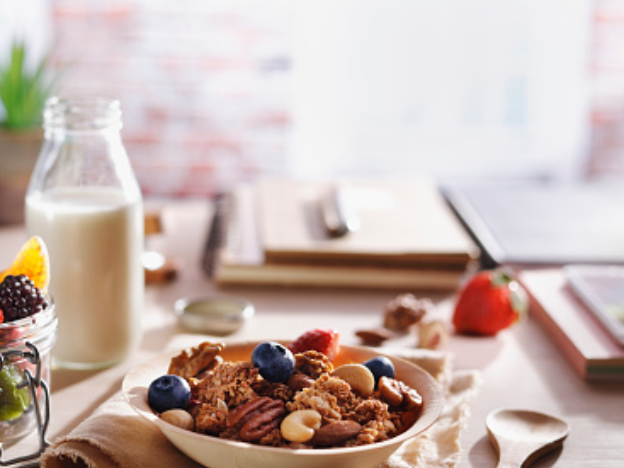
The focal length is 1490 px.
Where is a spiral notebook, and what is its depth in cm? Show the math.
Location: (347, 261)
Opposite edges: (211, 234), (473, 244)
Apparent span = √((473 - 211)² + (244 - 234)²) = 262 px
Real span ≈ 17.0 cm
Distance = focal length × real span / apparent span = 1490 × 17.0 / 262 = 96.7 cm
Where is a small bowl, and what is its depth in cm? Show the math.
Location: (283, 458)
Opposite edges: (130, 404), (429, 428)
Apparent span = √((429 - 130)² + (428 - 404)²) = 300 px
Real span ≈ 12.3 cm
Distance = focal length × real span / apparent span = 1490 × 12.3 / 300 = 61.1 cm
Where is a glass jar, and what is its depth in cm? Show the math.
Location: (90, 230)
Opposite edges: (77, 97), (101, 366)
Apparent span = √((101 - 77)² + (366 - 97)²) = 270 px
Real span ≈ 13.9 cm
Distance = focal length × real span / apparent span = 1490 × 13.9 / 270 = 76.7 cm
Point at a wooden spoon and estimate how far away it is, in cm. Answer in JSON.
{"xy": [514, 460], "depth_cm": 65.4}
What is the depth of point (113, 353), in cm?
78.2
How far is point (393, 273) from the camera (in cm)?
95.4
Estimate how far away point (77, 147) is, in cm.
77.0
